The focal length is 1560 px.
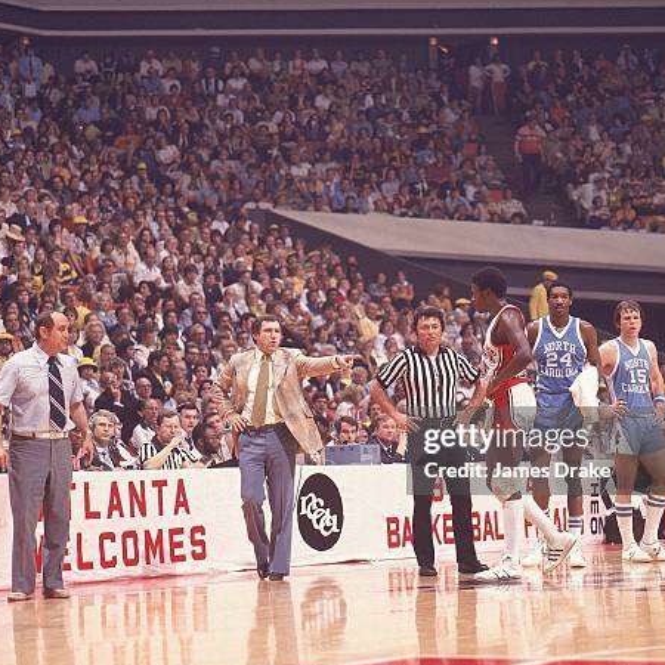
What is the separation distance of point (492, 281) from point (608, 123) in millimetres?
21700

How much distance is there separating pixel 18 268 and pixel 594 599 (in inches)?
470

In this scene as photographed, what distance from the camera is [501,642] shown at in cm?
778

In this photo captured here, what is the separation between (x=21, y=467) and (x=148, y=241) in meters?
11.4

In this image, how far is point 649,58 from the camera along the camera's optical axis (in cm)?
3466

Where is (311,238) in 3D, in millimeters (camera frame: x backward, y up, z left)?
(-27564, 1656, 378)

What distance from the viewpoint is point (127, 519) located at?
13.9m

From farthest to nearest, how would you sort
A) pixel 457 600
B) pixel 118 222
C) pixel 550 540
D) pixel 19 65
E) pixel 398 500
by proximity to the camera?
pixel 19 65
pixel 118 222
pixel 398 500
pixel 550 540
pixel 457 600

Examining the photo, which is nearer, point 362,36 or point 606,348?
point 606,348

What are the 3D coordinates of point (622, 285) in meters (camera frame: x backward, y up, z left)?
(-30.39, 0.90, -5.64)

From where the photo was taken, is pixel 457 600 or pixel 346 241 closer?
pixel 457 600

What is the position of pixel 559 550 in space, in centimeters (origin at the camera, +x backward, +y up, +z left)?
(-1218, -169, -176)

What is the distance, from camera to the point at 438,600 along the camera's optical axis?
1021cm

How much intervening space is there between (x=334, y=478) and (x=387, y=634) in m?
7.14

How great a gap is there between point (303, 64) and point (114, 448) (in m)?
18.7

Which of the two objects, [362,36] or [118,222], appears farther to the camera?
[362,36]

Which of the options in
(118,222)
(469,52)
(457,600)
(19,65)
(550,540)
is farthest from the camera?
(469,52)

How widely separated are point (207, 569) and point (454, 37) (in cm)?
2224

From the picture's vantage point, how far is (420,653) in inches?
293

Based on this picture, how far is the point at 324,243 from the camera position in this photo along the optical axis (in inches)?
1081

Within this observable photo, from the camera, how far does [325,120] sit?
3107cm

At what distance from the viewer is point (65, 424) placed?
11844 millimetres

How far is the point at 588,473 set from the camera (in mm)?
14385
